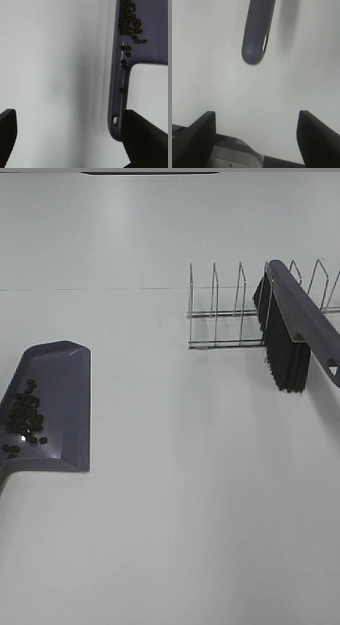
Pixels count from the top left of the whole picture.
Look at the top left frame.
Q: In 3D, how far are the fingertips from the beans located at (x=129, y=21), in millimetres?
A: about 272 mm
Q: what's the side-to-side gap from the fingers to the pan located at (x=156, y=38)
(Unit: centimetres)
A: 16.7 cm to the right
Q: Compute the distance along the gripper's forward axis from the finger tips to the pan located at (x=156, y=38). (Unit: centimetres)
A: about 22.9 cm
